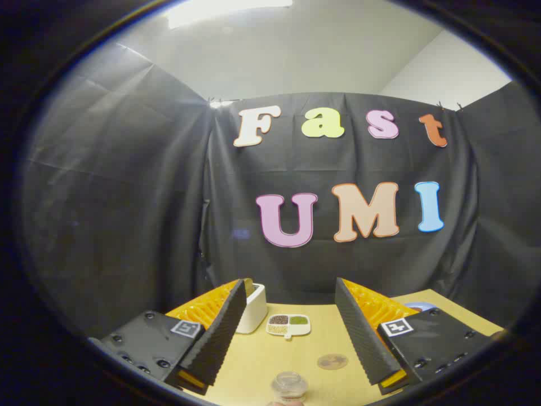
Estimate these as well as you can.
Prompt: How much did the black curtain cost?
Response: Can't tell from the photo.

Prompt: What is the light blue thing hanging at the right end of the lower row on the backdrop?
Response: It is a cut-out of the capital letter I.

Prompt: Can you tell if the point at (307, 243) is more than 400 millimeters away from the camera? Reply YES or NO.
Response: YES

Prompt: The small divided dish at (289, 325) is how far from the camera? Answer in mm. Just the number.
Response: 502

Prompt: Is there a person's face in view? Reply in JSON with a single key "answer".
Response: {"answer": "no"}

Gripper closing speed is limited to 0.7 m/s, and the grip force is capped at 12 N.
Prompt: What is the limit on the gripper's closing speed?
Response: The gripper's closing speed is limited to 0.7 m/s.

